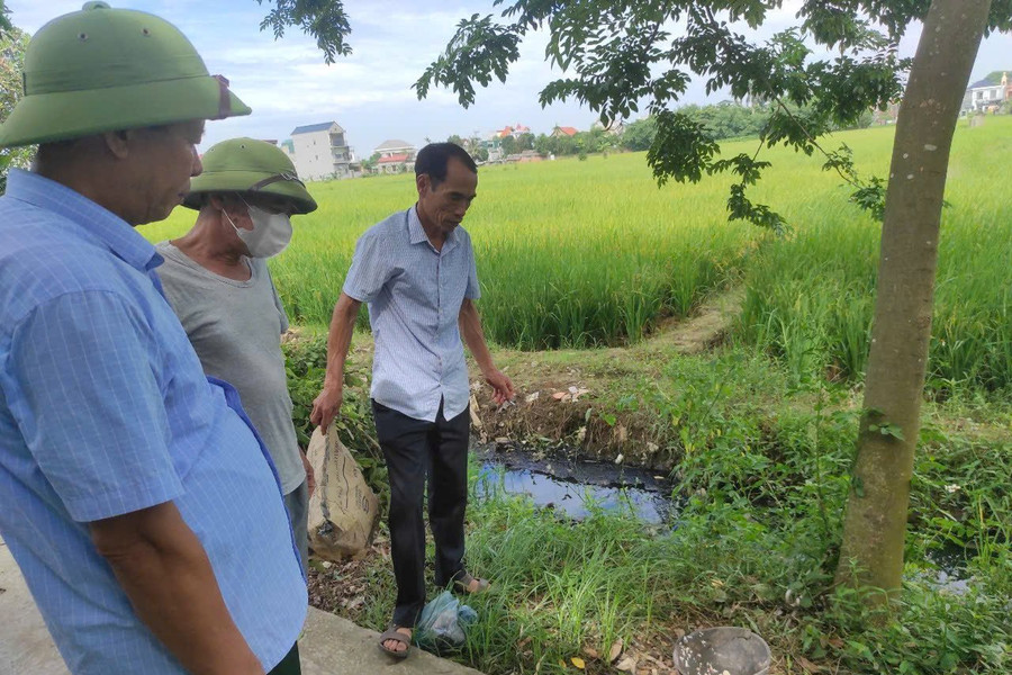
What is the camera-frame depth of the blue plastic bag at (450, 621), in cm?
236.9
